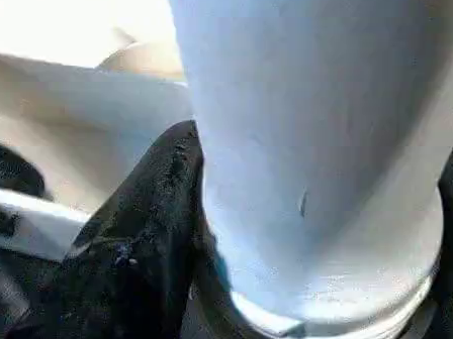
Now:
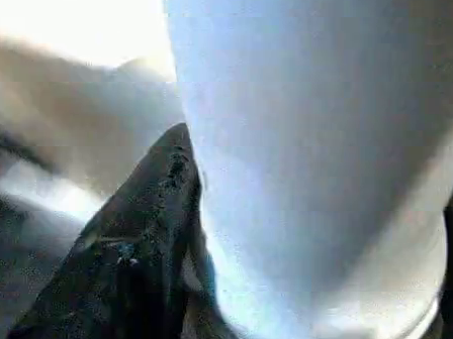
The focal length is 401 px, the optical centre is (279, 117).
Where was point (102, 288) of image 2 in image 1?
on the gripper
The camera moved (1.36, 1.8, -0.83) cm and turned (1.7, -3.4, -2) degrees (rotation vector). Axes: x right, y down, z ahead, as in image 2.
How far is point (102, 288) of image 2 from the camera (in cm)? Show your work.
In image 1: it moves with the camera, so can't triangulate
Estimated depth ≈ 6.3 cm
